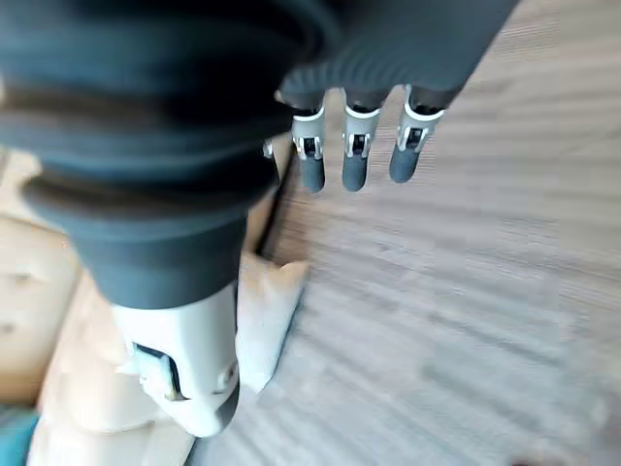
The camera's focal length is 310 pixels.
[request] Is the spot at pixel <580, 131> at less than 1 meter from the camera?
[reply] yep
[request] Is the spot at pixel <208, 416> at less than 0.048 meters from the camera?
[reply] nope
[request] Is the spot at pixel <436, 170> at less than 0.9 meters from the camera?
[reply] yep
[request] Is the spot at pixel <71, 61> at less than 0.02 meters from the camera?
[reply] nope
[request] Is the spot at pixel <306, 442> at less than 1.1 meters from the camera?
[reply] yep
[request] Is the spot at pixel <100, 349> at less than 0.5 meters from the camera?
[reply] nope
